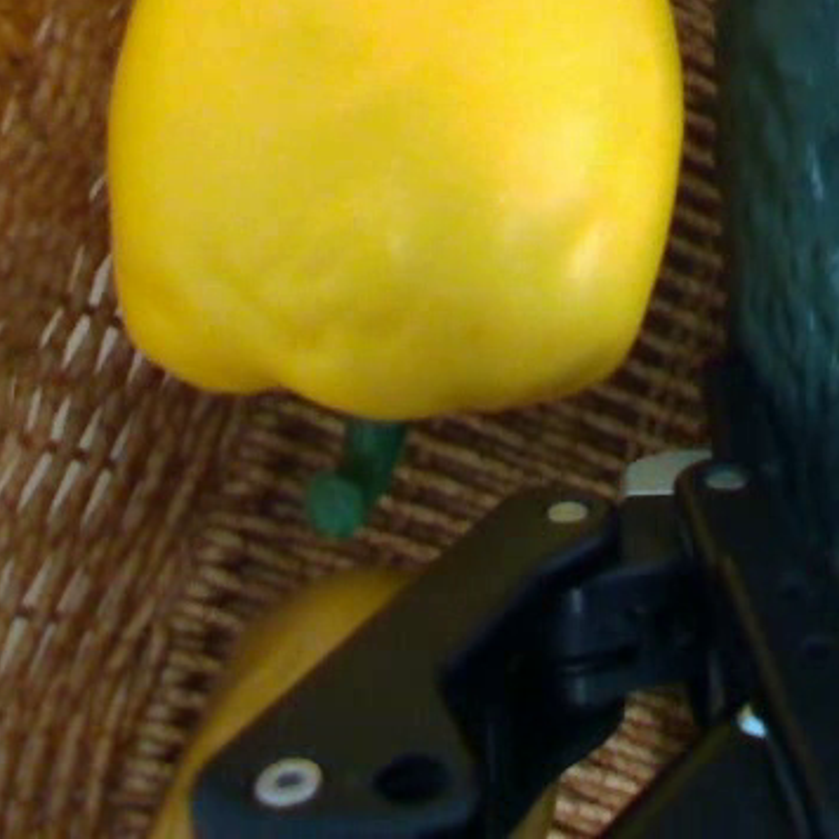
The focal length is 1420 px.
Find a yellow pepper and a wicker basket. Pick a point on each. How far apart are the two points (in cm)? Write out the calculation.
Yellow pepper: at (394, 109), depth ≈ 16.5 cm
Wicker basket: at (81, 522), depth ≈ 21.5 cm
Offset across the image ≈ 7.8 cm
Depth offset = 21.5 − 16.5 = 5.0 cm
Distance = √(offset across the image² + depth offset²) = √(7.8² + 5.0²) = 9.3 cm
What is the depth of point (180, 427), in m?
0.222
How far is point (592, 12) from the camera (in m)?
0.176
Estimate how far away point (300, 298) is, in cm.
16.6
